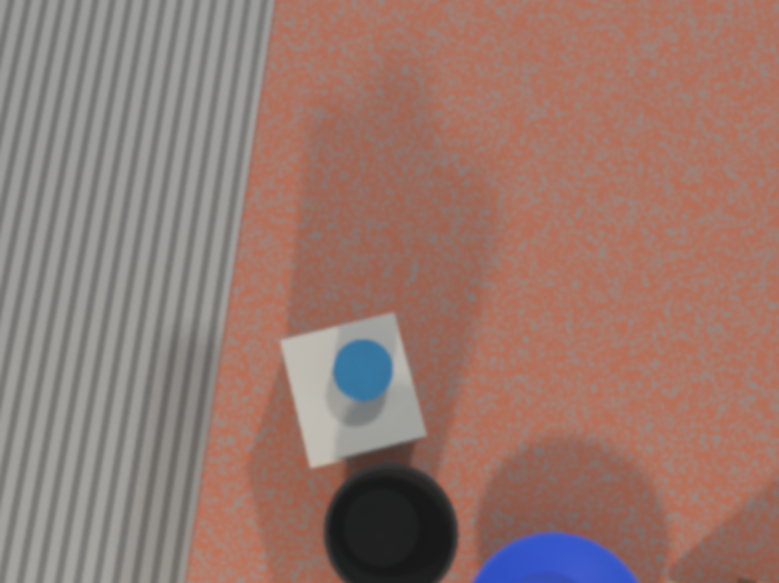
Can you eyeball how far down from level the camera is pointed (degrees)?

79°

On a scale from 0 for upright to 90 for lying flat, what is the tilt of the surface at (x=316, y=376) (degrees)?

90°

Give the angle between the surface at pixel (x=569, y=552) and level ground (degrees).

51°

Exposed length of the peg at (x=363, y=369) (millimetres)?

15 mm

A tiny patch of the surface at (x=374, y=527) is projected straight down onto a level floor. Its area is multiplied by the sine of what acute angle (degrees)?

90°

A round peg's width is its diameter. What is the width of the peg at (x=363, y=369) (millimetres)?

37 mm

